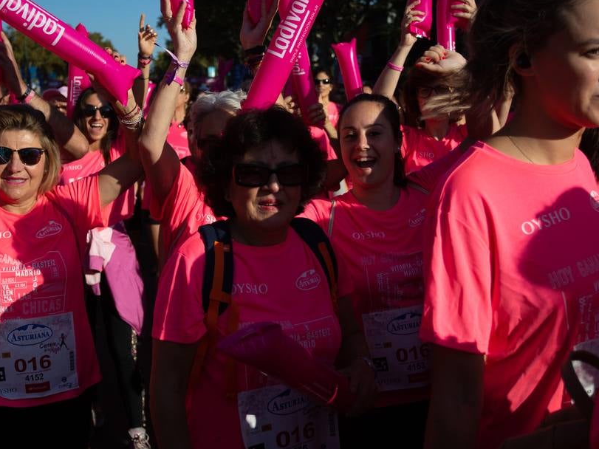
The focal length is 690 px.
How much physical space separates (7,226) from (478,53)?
6.36 ft

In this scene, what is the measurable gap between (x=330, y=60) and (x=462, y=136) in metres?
31.8

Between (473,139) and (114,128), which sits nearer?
(473,139)

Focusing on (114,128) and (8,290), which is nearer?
(8,290)

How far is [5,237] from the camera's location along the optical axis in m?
2.72

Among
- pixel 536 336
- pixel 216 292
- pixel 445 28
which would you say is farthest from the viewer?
pixel 445 28

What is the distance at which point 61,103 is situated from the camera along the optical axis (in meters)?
7.99

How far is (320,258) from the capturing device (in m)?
2.31

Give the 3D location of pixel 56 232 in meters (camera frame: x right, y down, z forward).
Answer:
(-0.99, 0.03, 2.81)

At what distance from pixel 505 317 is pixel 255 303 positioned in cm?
76

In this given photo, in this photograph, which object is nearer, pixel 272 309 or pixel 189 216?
pixel 272 309

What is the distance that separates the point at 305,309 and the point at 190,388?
418 mm

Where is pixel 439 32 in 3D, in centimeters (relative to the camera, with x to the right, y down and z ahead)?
(81, -112, 399)

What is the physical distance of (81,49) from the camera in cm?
264

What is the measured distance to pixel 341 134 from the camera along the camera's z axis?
300 cm

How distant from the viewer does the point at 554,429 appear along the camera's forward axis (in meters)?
1.16

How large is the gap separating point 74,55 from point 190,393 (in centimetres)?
139

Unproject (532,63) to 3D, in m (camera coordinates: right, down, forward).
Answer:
(0.56, -0.39, 1.65)

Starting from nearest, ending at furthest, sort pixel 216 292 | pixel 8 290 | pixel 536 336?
pixel 536 336
pixel 216 292
pixel 8 290

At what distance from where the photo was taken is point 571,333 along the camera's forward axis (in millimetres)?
1611

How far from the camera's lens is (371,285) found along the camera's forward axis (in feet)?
8.54

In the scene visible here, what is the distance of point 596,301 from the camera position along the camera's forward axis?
164 centimetres

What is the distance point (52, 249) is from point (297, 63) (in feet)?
6.29
